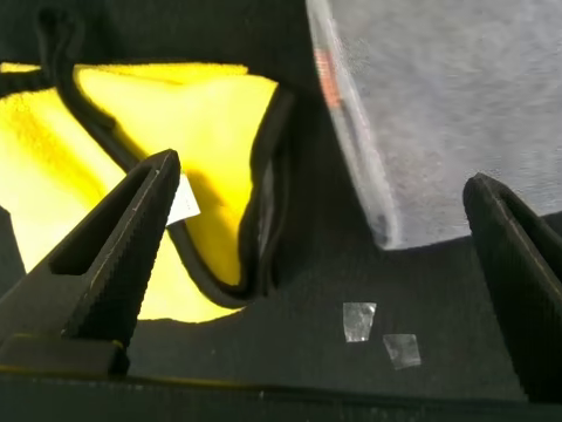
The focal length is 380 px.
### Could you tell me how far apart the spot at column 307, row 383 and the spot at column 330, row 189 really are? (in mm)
132 millimeters

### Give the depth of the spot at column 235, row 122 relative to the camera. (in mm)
181 millimeters

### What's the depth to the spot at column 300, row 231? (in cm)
22.7 centimeters

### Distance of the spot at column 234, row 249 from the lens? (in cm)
19.7 centimeters

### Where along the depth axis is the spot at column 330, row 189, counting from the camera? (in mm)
219 millimeters

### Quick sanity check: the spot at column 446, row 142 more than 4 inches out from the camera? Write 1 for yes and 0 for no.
1

